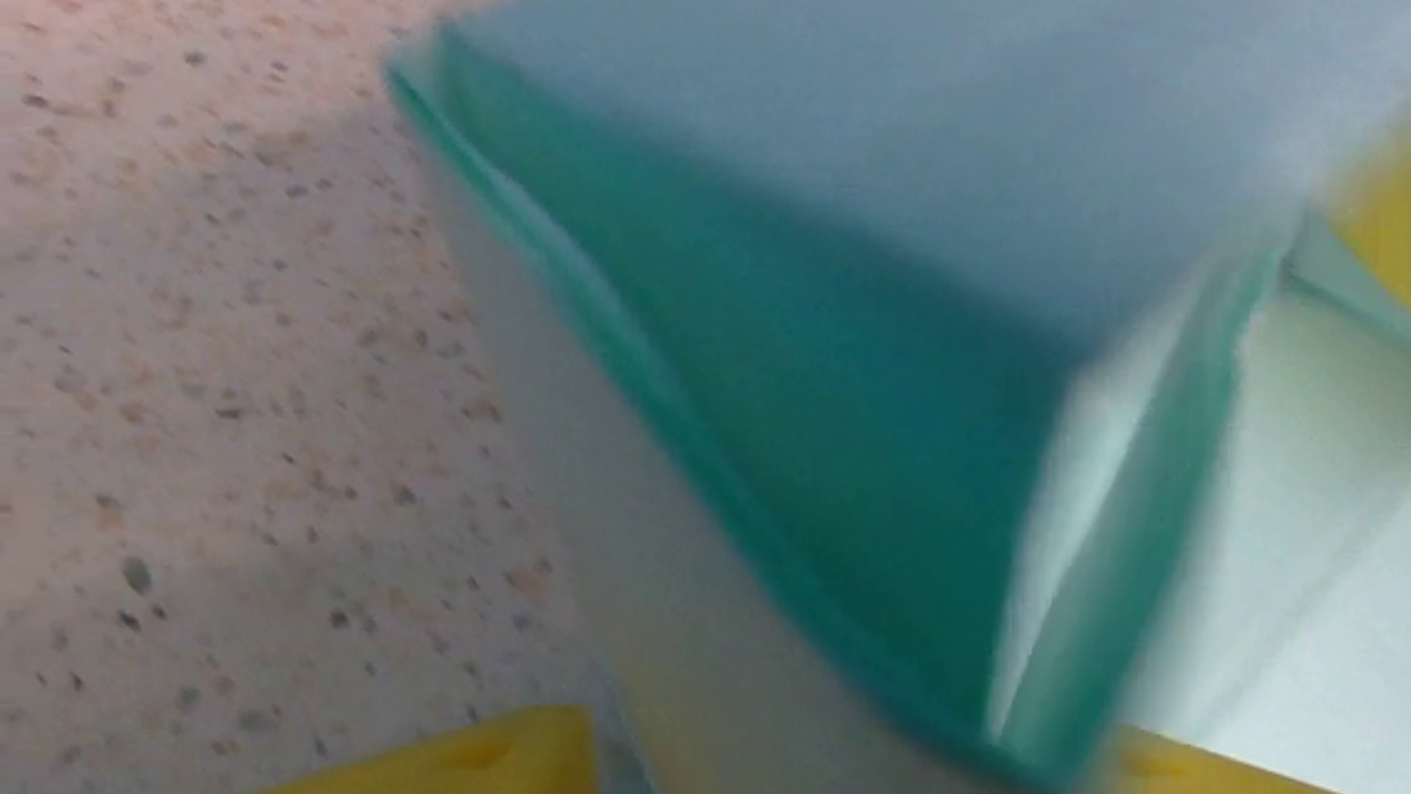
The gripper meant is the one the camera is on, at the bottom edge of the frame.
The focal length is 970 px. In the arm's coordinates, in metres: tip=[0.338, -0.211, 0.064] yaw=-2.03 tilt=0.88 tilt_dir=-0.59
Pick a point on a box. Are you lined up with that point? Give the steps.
Box: at (993, 261)
Where the gripper would land if lowered straight down: (763, 773)
Gap right in the image ≈ 0.034 m
Gap up in the image ≈ 0.077 m
Image right, in the arm's axes = (cos(yaw), sin(yaw)) = (cos(-2.03), sin(-2.03)) = (-0.443, -0.896)
Image up, in the arm's axes = (-sin(yaw), cos(yaw)) = (0.896, -0.443)
Move = gap right * image right + gap up * image up = 0.034 * (-0.443, -0.896) + 0.077 * (0.896, -0.443) = (0.054, -0.065) m
Goal = tip + move = (0.338, -0.211) + (0.054, -0.065) = (0.392, -0.276) m
Length of the move = sqrt(0.054^2 + (-0.065)^2) = 0.085 m
Lined up (within 0.02 m)? 0.085 >= 0.02, so no
